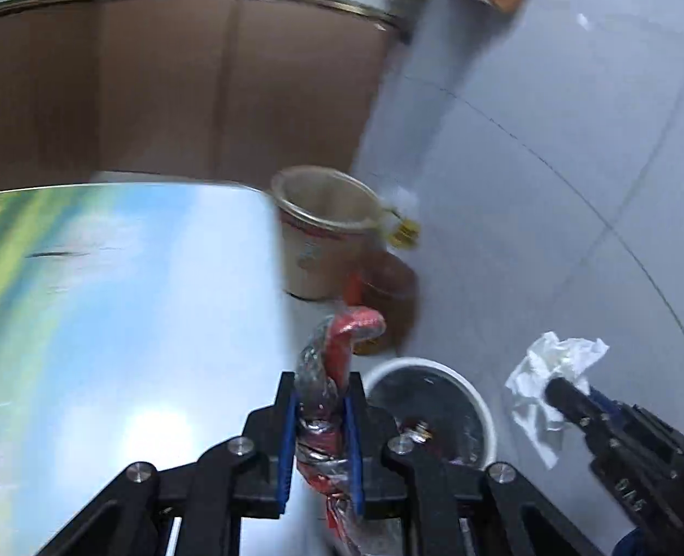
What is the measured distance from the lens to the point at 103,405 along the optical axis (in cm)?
16.5

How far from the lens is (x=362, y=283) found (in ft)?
2.298

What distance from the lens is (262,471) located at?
0.068m

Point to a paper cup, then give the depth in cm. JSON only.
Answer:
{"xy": [321, 232], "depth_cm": 72.3}

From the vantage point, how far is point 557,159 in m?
0.414

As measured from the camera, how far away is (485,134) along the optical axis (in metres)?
0.604

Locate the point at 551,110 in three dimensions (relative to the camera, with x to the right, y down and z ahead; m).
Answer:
(0.346, -0.275, 0.419)

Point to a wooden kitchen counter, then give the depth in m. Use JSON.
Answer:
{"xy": [163, 85], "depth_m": 0.789}

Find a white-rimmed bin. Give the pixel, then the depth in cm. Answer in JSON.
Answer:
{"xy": [482, 412], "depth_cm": 48.5}

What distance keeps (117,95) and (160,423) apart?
1085mm

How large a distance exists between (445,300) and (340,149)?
615 mm

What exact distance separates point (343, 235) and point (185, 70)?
701 mm

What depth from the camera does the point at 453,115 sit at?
0.737 meters

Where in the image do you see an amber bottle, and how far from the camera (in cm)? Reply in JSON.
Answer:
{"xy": [389, 292], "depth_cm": 69.9}

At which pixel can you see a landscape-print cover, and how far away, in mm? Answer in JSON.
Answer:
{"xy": [81, 308], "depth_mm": 206}

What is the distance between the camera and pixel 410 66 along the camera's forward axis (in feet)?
2.280

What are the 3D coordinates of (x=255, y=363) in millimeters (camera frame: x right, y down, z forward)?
(-61, 60, 226)

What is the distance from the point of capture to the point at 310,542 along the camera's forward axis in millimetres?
148

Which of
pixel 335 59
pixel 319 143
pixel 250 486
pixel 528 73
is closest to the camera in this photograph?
pixel 250 486

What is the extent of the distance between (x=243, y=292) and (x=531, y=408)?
23.1 centimetres

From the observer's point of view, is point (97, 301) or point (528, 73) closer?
point (97, 301)

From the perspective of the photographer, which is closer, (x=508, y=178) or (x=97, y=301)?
(x=97, y=301)
